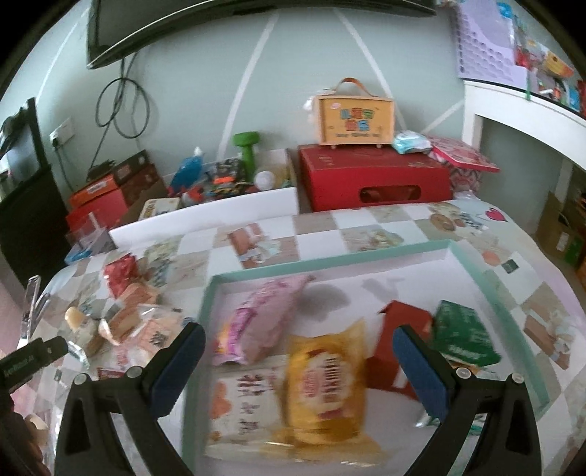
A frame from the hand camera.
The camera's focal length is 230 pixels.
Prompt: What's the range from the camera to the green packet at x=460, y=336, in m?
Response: Approximately 0.122 metres.

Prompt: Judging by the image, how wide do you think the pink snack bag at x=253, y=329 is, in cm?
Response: Approximately 4.1 centimetres.

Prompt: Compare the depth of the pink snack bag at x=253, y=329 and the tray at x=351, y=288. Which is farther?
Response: The tray.

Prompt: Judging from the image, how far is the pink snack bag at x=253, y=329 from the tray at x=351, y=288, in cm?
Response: Approximately 11.7 centimetres.

